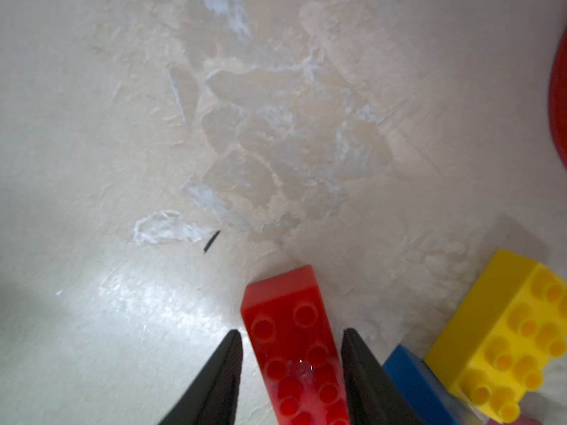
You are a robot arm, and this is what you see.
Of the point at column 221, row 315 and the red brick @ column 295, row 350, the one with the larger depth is the point at column 221, row 315.
